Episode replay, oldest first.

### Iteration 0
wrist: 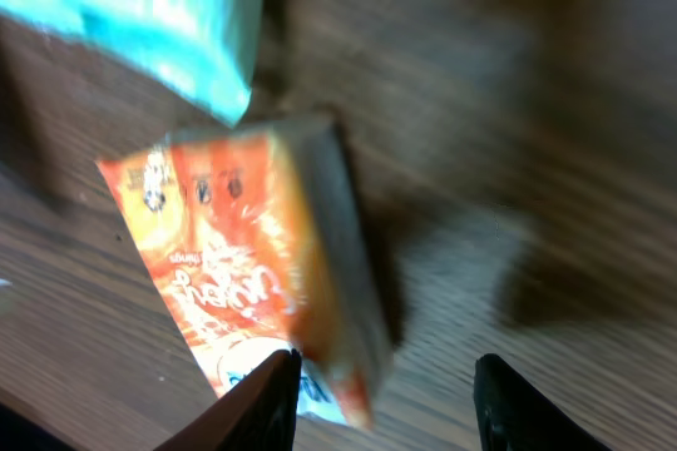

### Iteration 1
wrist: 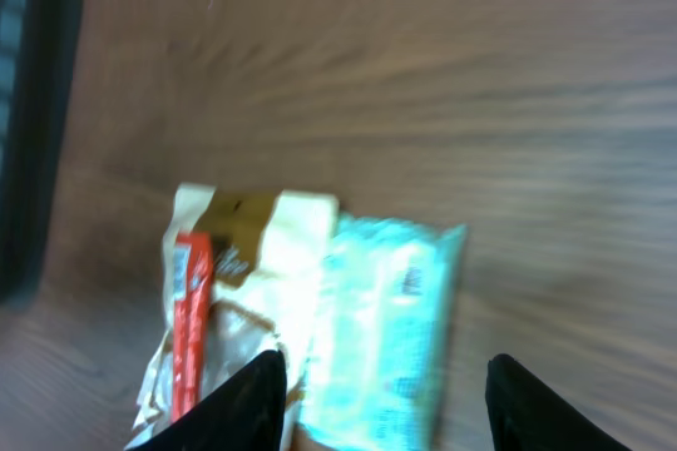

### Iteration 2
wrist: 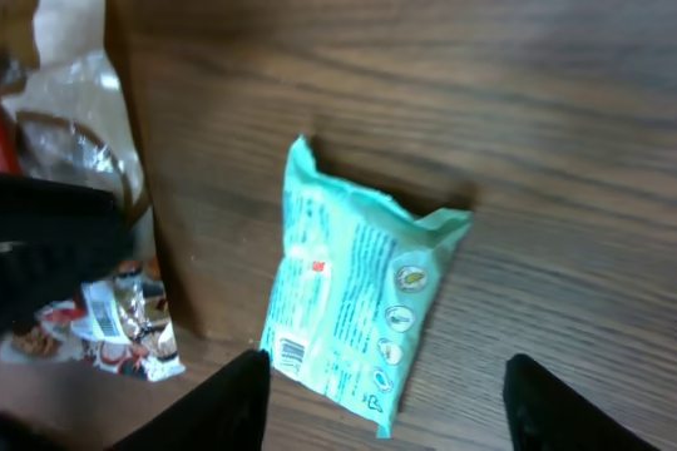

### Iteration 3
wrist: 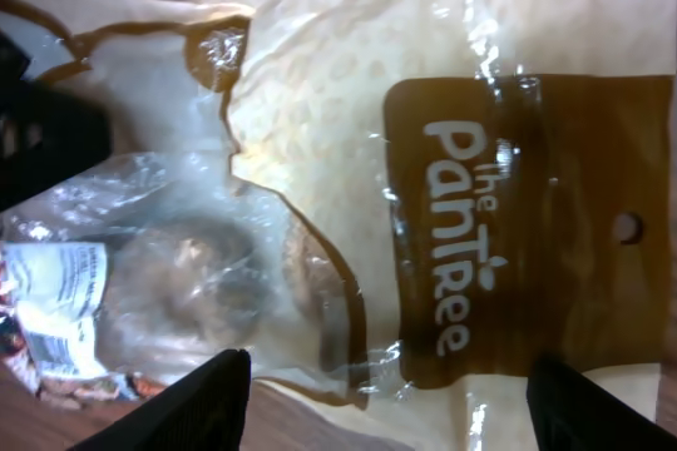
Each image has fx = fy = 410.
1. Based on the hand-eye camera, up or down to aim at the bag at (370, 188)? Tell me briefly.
That's a move up.
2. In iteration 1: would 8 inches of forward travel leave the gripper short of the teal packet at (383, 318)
No
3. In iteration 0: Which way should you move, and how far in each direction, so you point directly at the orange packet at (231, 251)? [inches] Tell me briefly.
About 1.3 inches to the left and 1.2 inches up.
